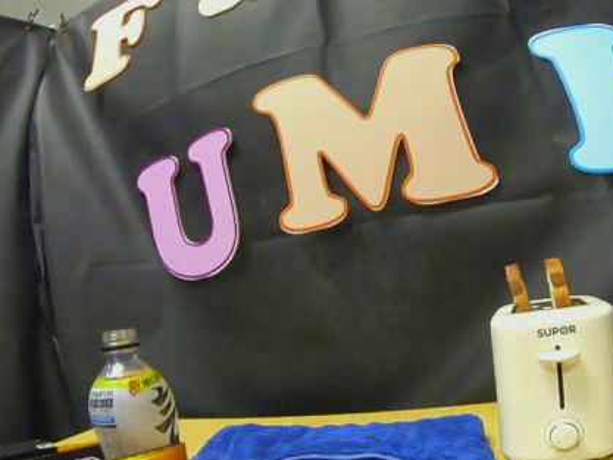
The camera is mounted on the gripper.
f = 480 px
For the spot at pixel (265, 256) versus the spot at pixel (159, 5), closer to the camera is the spot at pixel (265, 256).
The estimated depth of the spot at pixel (9, 44) from the camera is one hundred thirty-nine centimetres.
The 3D distance between the spot at pixel (216, 412) and the spot at pixel (159, 5) comes to one hundred twenty-four centimetres.
As for the spot at pixel (255, 138) and the spot at pixel (21, 228), the farther away is the spot at pixel (21, 228).
